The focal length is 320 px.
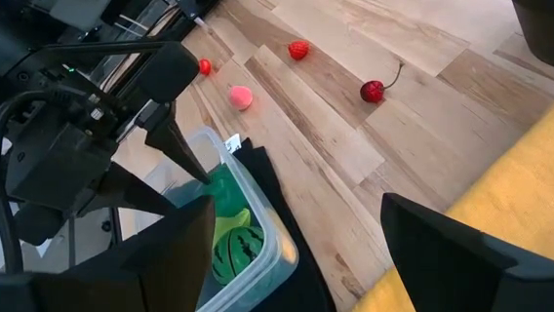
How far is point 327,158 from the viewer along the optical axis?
0.33 meters

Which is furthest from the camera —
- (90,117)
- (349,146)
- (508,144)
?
(349,146)

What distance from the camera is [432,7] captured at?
335mm

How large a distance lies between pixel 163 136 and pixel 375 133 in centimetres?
19.8

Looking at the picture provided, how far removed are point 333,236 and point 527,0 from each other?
22.4cm

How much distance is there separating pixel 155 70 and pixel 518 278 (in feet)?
0.73

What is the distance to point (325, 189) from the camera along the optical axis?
319 mm

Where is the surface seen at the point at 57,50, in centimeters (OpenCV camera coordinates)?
(-14.2, -6.8, 20.0)

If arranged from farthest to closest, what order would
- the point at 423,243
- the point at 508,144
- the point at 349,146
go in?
the point at 349,146, the point at 508,144, the point at 423,243

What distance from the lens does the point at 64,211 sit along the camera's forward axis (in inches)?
8.51

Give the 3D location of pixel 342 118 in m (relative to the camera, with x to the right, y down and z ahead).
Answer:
(0.071, -0.041, 0.342)

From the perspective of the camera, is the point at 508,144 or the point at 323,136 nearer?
the point at 508,144

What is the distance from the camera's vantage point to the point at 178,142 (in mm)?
254

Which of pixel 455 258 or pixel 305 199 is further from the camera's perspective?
pixel 305 199

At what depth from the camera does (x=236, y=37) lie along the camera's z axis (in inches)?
20.70

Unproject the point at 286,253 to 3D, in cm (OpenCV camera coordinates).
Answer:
(0.8, 8.5, 27.5)

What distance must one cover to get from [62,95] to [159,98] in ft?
0.19

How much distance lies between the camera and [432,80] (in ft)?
0.99

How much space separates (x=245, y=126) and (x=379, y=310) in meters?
0.27

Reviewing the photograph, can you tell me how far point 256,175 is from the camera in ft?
1.22

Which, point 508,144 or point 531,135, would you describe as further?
point 508,144

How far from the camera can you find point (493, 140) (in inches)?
9.96

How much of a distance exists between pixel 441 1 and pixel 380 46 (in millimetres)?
74
